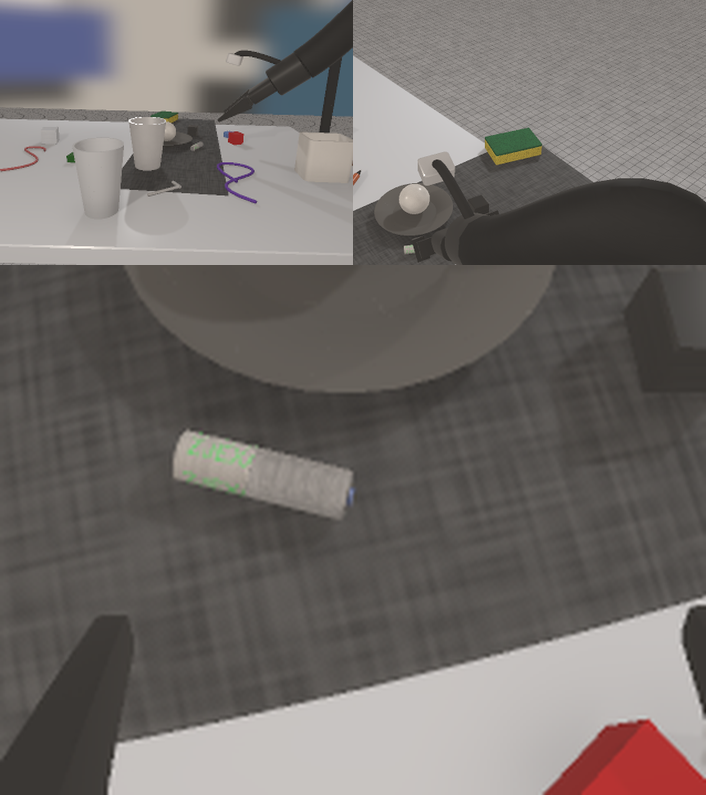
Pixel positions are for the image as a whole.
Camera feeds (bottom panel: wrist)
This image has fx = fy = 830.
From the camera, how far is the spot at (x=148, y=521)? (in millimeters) about 237 mm
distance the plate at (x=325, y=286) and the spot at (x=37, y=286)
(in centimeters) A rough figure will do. about 10 cm
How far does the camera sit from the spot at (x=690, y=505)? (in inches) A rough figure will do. about 10 in
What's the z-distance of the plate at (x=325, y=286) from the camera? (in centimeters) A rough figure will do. about 26 cm
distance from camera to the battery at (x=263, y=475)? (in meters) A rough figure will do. about 0.23 m
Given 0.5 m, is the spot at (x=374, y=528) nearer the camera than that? yes
